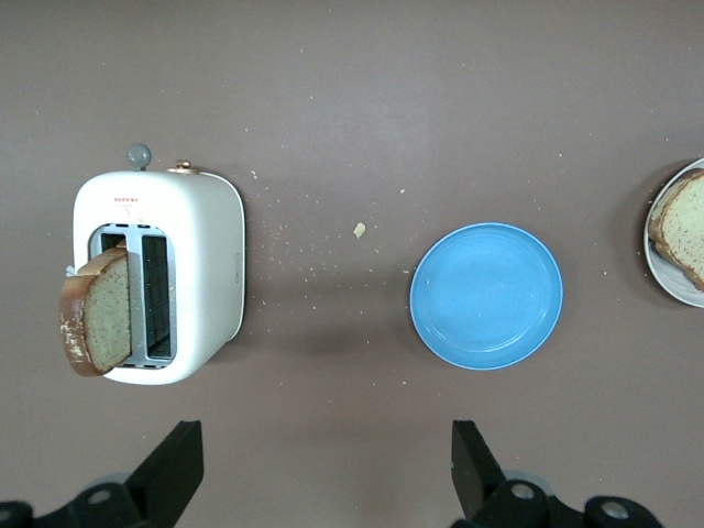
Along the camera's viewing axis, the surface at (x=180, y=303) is 427 millimeters out.
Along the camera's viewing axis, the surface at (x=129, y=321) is 436 millimeters out.
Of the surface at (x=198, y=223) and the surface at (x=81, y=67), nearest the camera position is the surface at (x=198, y=223).
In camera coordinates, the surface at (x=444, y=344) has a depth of 584 millimeters.
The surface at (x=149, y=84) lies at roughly 545 millimeters from the camera.
